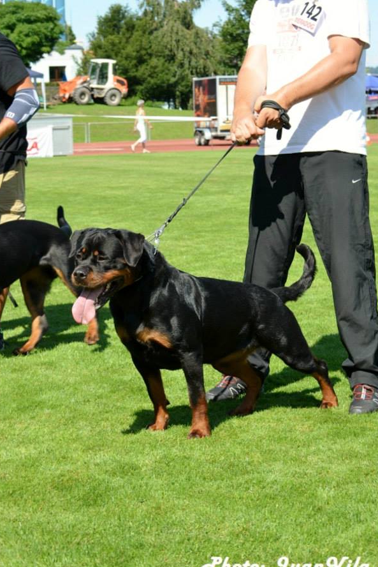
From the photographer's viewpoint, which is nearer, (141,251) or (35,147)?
(141,251)

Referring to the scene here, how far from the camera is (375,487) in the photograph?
3806 millimetres

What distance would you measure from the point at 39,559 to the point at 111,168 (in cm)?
2297

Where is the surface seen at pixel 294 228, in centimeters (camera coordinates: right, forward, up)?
(68, 529, 35)

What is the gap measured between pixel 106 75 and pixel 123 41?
12.7 meters

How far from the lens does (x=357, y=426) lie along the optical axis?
4.64m

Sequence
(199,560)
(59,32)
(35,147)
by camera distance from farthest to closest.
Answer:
(59,32) > (35,147) > (199,560)

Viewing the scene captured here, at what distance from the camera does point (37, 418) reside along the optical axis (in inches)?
194

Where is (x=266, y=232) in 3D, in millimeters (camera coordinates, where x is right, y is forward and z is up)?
(496, 5277, 326)

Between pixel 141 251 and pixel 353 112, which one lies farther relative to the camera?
pixel 353 112

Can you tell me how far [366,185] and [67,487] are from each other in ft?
8.78

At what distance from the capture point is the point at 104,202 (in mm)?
16138

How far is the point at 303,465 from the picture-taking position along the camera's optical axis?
161 inches

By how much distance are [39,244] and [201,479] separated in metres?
3.16

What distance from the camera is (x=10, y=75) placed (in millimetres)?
6210

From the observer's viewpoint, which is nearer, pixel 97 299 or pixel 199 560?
pixel 199 560

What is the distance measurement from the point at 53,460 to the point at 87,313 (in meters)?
0.78

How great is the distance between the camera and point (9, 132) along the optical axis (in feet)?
20.1

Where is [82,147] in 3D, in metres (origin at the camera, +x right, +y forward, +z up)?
(-5.16, 39.75, 6.57)

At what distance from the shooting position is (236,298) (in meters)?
4.78

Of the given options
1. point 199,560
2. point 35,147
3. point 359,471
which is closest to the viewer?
point 199,560

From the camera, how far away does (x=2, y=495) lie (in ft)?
12.4

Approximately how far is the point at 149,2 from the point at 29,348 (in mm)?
77641
